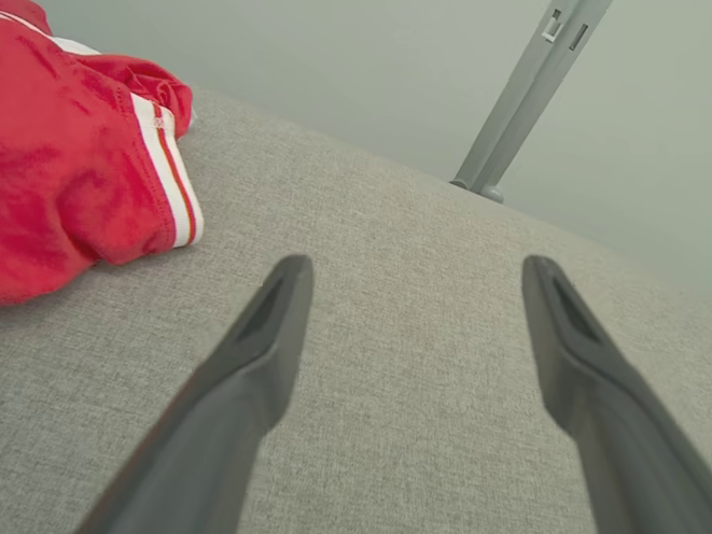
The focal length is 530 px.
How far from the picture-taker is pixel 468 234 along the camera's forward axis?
0.363m

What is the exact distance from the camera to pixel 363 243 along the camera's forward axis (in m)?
0.308

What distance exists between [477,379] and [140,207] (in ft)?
0.565

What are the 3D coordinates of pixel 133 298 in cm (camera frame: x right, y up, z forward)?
(-9.1, -1.3, 22.4)

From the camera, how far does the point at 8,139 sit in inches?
7.45

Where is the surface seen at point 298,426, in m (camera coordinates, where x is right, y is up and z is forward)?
(-0.022, -0.062, 0.209)

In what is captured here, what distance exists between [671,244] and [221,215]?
0.759 metres

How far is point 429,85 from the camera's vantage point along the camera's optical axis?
25.75 inches

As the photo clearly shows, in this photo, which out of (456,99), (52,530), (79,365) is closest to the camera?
(52,530)

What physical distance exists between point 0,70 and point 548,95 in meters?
0.609

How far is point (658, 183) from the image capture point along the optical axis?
0.722 m

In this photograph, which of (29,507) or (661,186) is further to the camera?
(661,186)

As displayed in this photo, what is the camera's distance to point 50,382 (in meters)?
0.188

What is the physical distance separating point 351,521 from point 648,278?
34.4cm

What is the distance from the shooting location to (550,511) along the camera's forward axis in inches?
8.61

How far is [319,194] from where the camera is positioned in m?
0.333

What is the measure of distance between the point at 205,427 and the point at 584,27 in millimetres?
675

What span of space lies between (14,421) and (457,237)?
25.9cm

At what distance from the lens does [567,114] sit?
67.1cm

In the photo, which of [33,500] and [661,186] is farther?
[661,186]

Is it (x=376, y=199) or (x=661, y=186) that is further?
(x=661, y=186)

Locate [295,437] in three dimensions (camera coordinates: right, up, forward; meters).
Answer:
(-0.022, -0.065, 0.205)

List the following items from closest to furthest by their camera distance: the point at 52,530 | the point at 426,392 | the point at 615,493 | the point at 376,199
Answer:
the point at 615,493 → the point at 52,530 → the point at 426,392 → the point at 376,199
